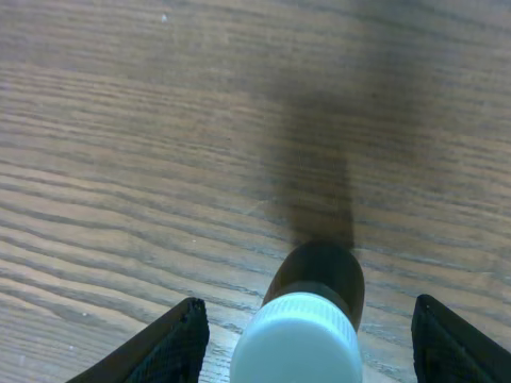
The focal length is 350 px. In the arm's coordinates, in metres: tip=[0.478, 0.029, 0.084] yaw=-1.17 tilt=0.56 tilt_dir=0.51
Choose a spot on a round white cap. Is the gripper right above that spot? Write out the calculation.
Round white cap: pixel (296, 346)
Spot straight below the gripper: (297, 314)
Offset right in the picture ≈ 0.001 m
Offset up in the picture ≈ -0.002 m
Picture right, in the arm's axes = (cos(yaw), sin(yaw)) = (cos(-1.17), sin(-1.17)) = (0.390, -0.921)
Picture up, in the arm's axes = (-sin(yaw), cos(yaw)) = (0.921, 0.390)
Move = offset right × picture right + offset up × picture up = 0.001 × (0.390, -0.921) + (-0.002) × (0.921, 0.390) = (-0.001, -0.002) m
New position = tip + move = (0.478, 0.029) + (-0.001, -0.002) = (0.477, 0.027) m
Distance to move = √((-0.001)² + (-0.002)²) = 0.002 m
Lined up (within 0.02 m)? 0.002 < 0.02, so yes
